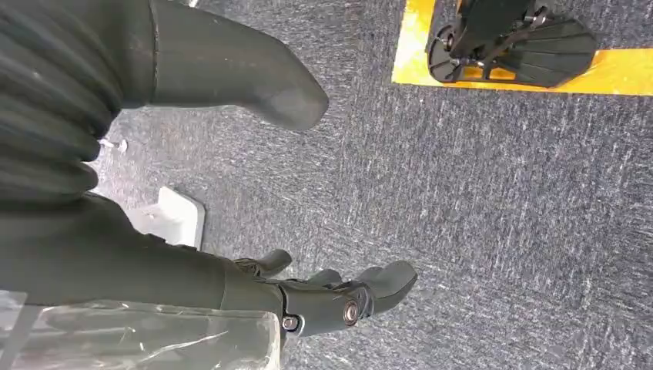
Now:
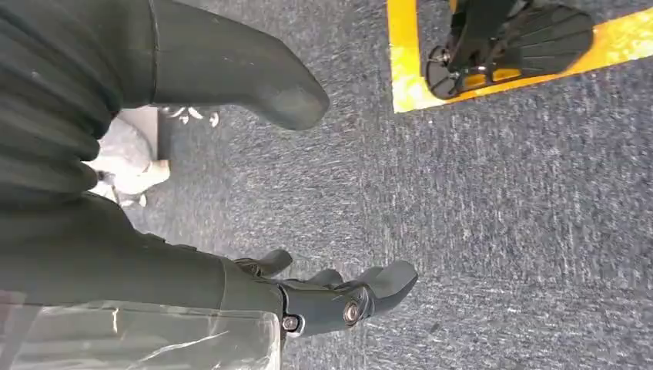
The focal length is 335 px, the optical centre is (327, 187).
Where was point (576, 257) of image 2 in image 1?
[507, 256]
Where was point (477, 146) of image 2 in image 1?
[456, 136]
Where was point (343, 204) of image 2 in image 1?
[322, 157]
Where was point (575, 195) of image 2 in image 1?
[524, 204]
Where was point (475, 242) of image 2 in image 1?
[429, 222]
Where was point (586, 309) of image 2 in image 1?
[500, 299]
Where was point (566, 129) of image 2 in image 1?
[537, 143]
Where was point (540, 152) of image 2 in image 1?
[509, 157]
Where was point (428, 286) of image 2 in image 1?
[379, 249]
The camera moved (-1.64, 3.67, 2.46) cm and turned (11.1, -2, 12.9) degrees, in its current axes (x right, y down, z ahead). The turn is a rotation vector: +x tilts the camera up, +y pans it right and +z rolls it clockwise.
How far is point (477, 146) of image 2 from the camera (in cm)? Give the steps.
Same point in image 1: (456, 136)
Lens distortion: small
Without the rotation = (456, 136) rotated by (-11.1, 2, -12.9) degrees = (460, 172)
Shift in y = 172 - 146 = 26 px
Pixels from centre = 172 - 187 = -15 px
Depth = (focal length * move down - pixels from centre * move ahead) / shift = (335 * 3.67 - (-15) * 2.46) / 26 = (1229.45 - (-36.9)) / 26 = 1266.35 / 26 = 48.7 cm
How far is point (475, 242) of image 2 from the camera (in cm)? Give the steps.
Same point in image 1: (429, 222)
Lens distortion: small
Without the rotation = (429, 222) rotated by (-11.1, 2, -12.9) degrees = (459, 263)
Shift in y = 263 - 242 = 21 px
Pixels from centre = 263 - 187 = 76 px
Depth = (focal length * move down - pixels from centre * move ahead) / shift = (335 * 3.67 - 76 * 2.46) / 21 = (1229.45 - 186.96) / 21 = 1042.49 / 21 = 49.6 cm
